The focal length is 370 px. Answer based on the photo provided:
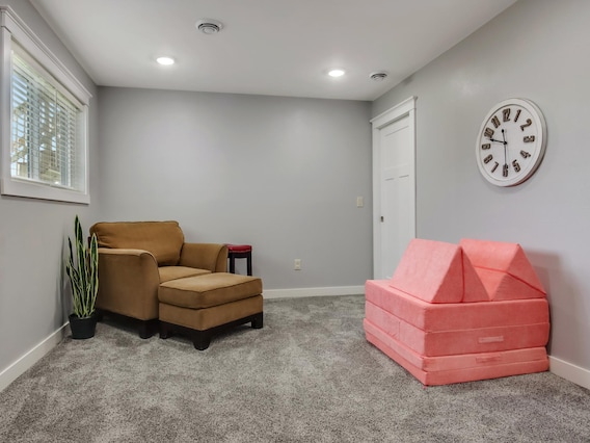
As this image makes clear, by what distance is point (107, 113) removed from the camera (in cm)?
366

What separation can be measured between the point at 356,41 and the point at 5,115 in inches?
90.6

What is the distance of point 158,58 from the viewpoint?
9.86ft

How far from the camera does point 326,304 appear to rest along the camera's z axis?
3.70 metres

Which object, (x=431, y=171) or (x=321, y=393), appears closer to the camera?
(x=321, y=393)

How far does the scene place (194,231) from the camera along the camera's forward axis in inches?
151

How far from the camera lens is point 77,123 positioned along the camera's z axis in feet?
10.5

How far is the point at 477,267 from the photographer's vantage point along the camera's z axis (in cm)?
232

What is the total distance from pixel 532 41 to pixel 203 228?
3074mm

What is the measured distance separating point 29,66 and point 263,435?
250 cm

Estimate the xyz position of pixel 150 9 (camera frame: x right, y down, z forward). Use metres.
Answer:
(-0.91, -1.33, 2.30)

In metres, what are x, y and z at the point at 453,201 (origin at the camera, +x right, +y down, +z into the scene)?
(1.22, -0.16, 2.91)

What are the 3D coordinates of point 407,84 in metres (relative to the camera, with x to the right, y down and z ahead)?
(1.05, -1.28, 3.52)

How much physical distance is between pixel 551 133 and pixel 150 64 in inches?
117

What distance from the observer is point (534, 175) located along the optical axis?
87.6 inches

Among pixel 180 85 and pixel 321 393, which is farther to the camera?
pixel 180 85

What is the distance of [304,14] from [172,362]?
2326 millimetres

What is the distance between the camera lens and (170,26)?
251 cm

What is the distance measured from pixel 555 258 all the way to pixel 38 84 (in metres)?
3.36

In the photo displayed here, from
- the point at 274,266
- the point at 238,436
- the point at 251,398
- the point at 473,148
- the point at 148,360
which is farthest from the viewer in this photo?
the point at 274,266

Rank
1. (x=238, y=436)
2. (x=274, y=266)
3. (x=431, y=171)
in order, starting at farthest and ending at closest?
(x=274, y=266), (x=431, y=171), (x=238, y=436)

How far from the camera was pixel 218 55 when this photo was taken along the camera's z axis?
9.77 ft
